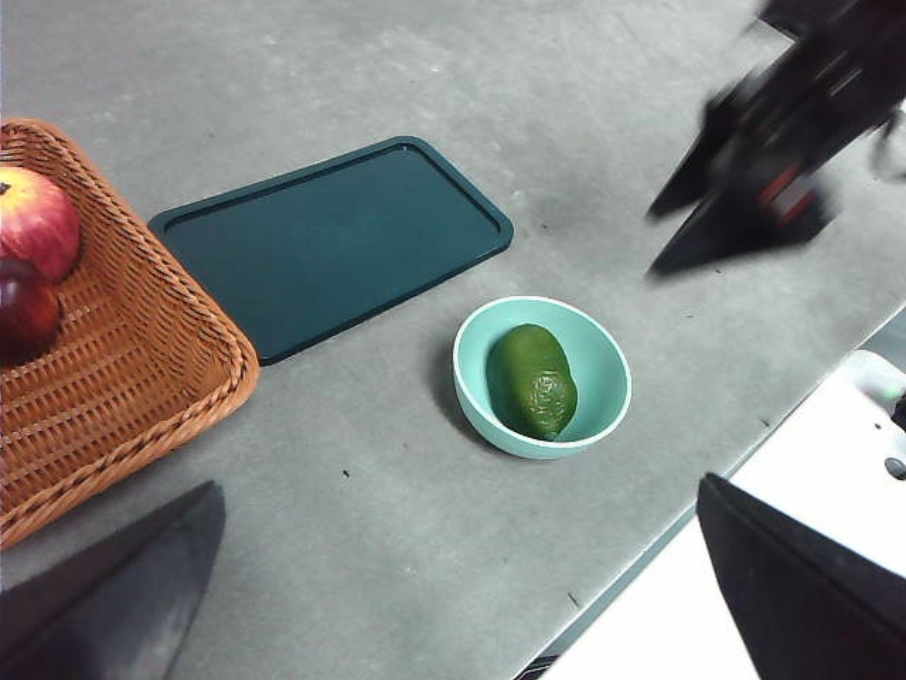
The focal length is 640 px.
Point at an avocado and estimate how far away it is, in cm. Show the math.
Location: (530, 378)
Edge pixels: (512, 329), (547, 440)
Apparent size = √((547 - 512)² + (440 - 329)²) = 116 px
Real size ≈ 8.1 cm
Distance from the camera = focal length × real size / apparent size = 640 × 8.1 / 116 = 44.7 cm
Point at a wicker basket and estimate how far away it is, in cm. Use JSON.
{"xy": [149, 364], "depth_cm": 41.5}
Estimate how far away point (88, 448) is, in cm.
37.6
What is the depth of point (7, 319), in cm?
36.5
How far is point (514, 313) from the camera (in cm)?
46.1
